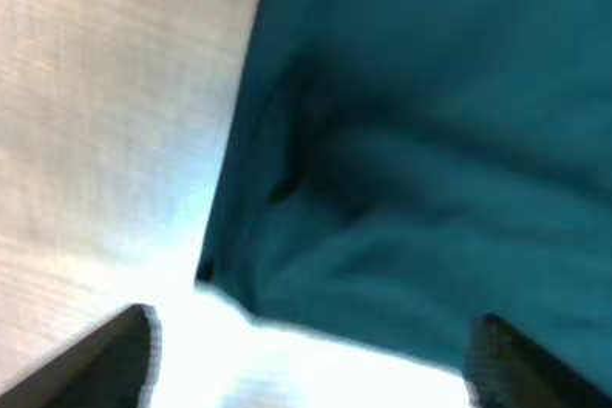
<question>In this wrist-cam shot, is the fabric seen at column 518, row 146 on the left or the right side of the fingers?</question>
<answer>right</answer>
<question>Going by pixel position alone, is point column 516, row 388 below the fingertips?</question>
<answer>yes</answer>
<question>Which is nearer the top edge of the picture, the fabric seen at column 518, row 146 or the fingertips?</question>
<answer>the fabric seen at column 518, row 146</answer>
